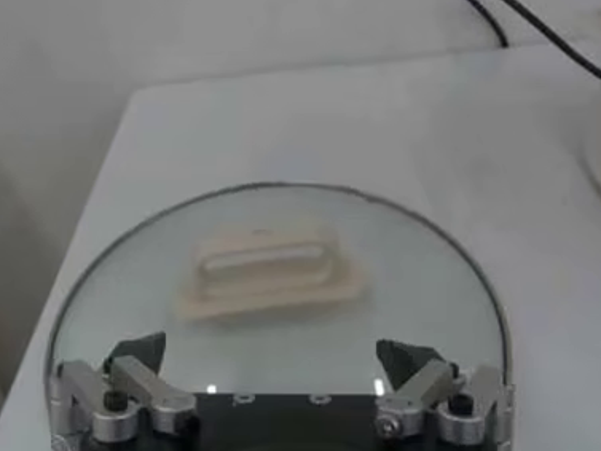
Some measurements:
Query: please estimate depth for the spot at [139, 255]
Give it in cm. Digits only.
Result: 38.1
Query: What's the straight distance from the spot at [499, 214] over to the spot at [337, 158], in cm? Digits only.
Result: 14.5
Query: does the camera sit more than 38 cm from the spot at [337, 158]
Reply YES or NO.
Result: YES.
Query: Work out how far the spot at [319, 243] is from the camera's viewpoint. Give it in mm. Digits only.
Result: 308
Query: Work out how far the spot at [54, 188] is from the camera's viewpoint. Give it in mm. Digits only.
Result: 682
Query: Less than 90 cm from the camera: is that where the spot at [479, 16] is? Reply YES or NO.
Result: YES.
